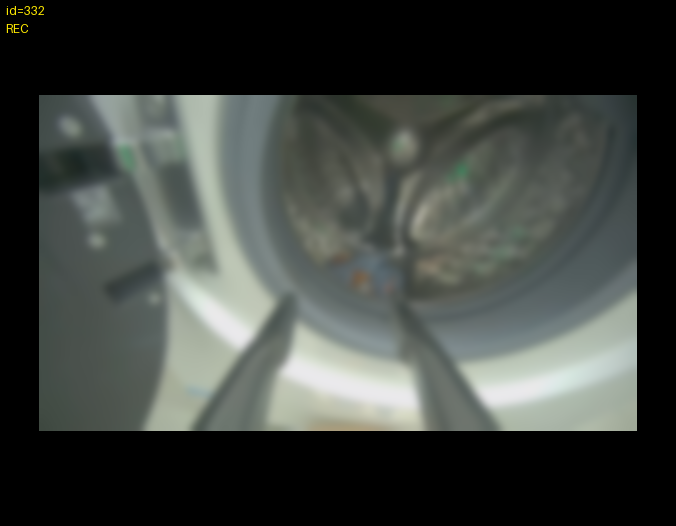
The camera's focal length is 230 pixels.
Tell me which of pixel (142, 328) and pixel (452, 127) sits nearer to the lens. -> Pixel (142, 328) is nearer.
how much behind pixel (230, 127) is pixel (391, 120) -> 225 millimeters behind.
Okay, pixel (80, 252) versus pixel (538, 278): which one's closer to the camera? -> pixel (80, 252)
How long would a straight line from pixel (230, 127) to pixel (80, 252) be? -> roughly 86 millimeters
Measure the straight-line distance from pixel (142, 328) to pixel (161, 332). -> About 13 millimeters, straight-line.
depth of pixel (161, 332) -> About 141 millimeters from the camera.
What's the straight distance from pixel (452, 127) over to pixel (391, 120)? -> It's about 88 millimeters.
